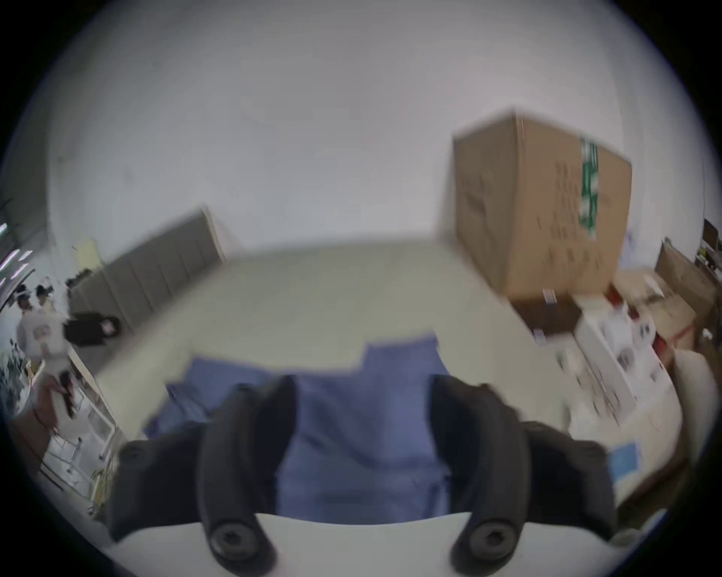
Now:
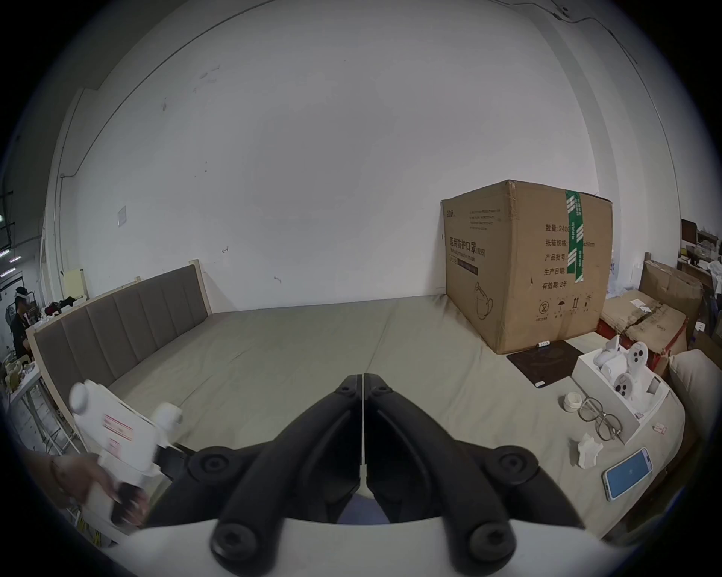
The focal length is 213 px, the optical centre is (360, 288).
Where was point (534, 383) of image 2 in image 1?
[533, 332]
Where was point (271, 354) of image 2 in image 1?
[276, 286]
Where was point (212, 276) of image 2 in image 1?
[221, 219]
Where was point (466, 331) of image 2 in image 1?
[470, 270]
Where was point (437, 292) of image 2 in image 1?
[446, 228]
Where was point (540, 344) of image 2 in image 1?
[545, 293]
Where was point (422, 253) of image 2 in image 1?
[432, 190]
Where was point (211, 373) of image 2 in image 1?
[220, 308]
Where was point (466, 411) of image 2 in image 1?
[457, 346]
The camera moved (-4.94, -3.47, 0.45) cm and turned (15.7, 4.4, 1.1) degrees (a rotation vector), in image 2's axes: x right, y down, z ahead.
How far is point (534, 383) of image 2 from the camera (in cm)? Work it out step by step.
Match in image 1: (533, 332)
Lens distortion: too large to triangulate
Estimated depth ≈ 38.5 cm
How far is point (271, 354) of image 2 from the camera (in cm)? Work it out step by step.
Match in image 1: (276, 286)
Lens distortion: too large to triangulate
Estimated depth ≈ 69.9 cm
